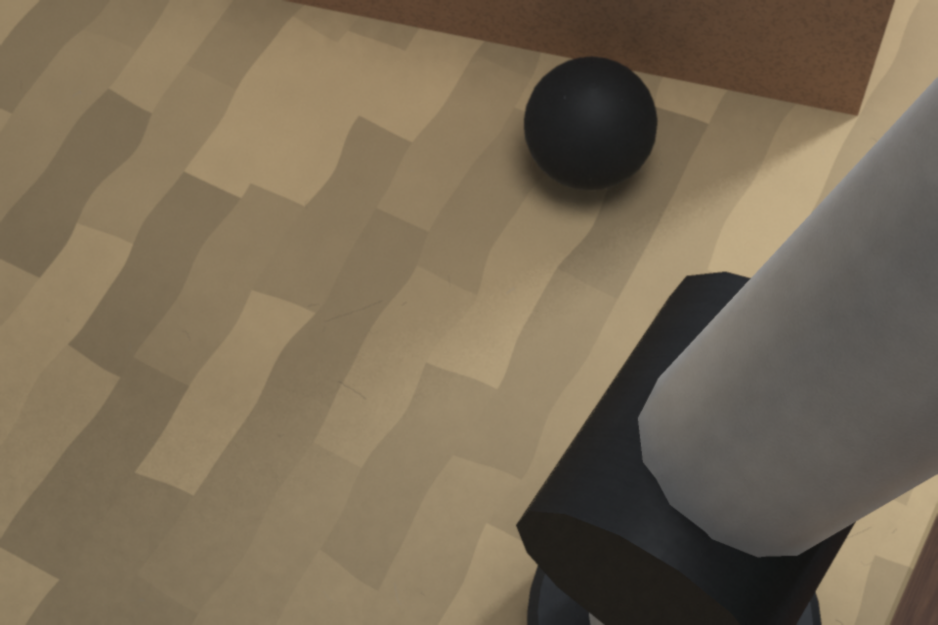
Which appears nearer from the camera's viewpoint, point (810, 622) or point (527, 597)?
point (810, 622)

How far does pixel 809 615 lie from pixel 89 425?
30.1 cm

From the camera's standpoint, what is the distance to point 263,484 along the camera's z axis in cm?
70.7

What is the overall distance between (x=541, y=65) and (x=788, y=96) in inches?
4.43

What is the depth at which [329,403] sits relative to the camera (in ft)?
2.373

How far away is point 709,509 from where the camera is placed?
455mm

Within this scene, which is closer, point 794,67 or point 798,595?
point 798,595

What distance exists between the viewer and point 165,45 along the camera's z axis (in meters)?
0.808

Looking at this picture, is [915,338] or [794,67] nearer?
[915,338]

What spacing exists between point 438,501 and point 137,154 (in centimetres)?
21.6

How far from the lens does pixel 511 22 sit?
2.585 ft

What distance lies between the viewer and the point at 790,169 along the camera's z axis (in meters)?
0.771

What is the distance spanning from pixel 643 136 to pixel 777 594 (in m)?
0.296

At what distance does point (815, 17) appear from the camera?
729 millimetres

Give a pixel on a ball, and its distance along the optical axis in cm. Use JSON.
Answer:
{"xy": [590, 123], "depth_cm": 72.1}

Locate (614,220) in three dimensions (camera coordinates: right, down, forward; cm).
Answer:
(6.4, -4.0, 76.1)

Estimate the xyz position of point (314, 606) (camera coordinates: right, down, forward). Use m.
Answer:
(-0.061, 0.116, 0.683)

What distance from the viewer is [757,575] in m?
0.471
